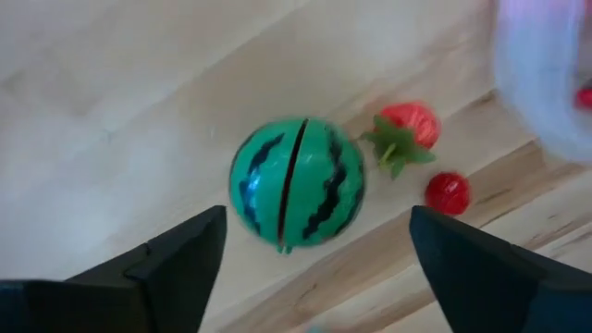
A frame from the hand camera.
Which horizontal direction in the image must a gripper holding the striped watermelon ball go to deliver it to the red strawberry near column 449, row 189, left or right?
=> right
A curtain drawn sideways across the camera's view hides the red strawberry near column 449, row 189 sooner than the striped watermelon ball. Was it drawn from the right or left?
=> right
